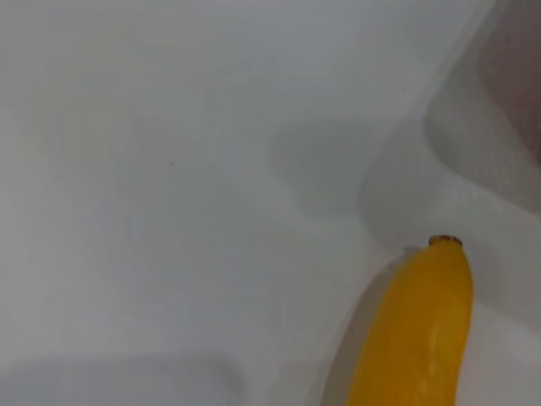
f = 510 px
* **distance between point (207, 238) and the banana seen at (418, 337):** 11.6 cm.
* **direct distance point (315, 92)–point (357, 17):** 6.2 cm.
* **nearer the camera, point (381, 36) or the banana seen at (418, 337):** The banana seen at (418, 337).
